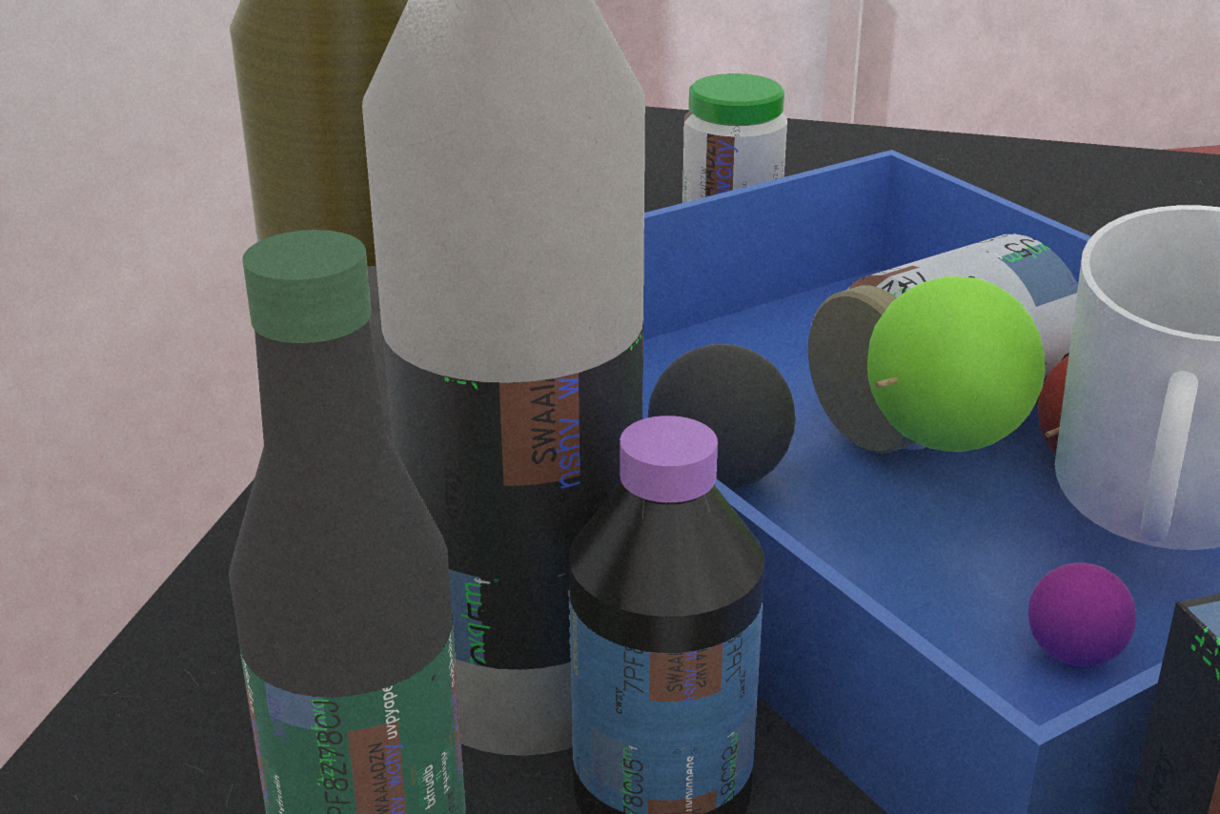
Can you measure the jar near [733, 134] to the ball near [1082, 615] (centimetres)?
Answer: Approximately 41.8 cm
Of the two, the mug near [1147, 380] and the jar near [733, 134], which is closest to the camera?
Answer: The mug
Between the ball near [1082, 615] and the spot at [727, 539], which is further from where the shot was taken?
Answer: The ball near [1082, 615]
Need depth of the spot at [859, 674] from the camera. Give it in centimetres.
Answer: Approximately 51.6 cm
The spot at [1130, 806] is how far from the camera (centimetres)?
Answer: Approximately 46.2 cm
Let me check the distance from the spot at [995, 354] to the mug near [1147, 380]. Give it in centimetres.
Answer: Approximately 6.3 cm
